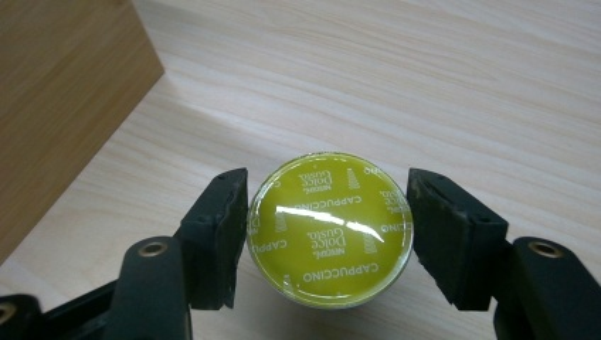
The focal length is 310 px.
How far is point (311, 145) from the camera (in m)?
0.164
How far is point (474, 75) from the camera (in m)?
0.190
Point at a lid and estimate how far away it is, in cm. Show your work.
Pixel: (330, 230)
Edge pixels: (248, 230), (411, 230)
Size in pixels = 411 - 248 = 163 px
True size ≈ 4.4 cm
Distance = focal length × true size / size in pixels = 310 × 4.4 / 163 = 8.4 cm
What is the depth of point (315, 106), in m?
0.176
